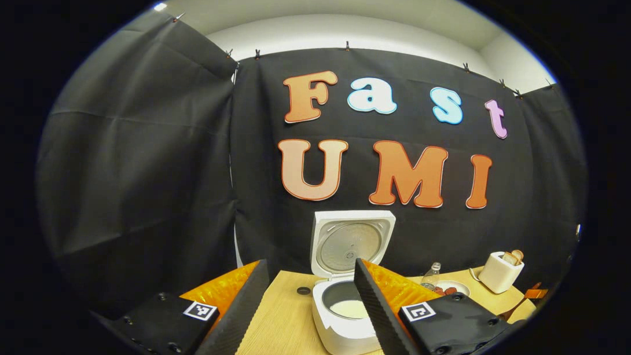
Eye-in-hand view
How far apart are the surface at (x=447, y=237) and the surface at (x=429, y=113) in real space, point to point?
1) 67.7 cm
2) 110.3 cm
Answer: 1
whats closer to the camera the surface at (x=333, y=270) or the surface at (x=461, y=156)
1) the surface at (x=333, y=270)
2) the surface at (x=461, y=156)
Answer: 1
Is the surface at (x=384, y=233) or the surface at (x=323, y=319) the nearer one?
1) the surface at (x=323, y=319)
2) the surface at (x=384, y=233)
Answer: 1
How far apart, point to point, are the surface at (x=323, y=319) and the surface at (x=366, y=234)?
1) 15.8 cm
2) 27.6 cm
Answer: 2
Which object has the greater depth, the surface at (x=429, y=113) or the surface at (x=366, y=234)?
1) the surface at (x=366, y=234)
2) the surface at (x=429, y=113)
Answer: 2
Find the distance between the surface at (x=447, y=237) and the camera.
1) 68.9 cm
2) 145.1 cm
3) 32.7 cm
Answer: 1
How far is the surface at (x=461, y=156) to the surface at (x=333, y=270)?
1) 51.3 cm
2) 125.3 cm
3) 80.2 cm
Answer: 3
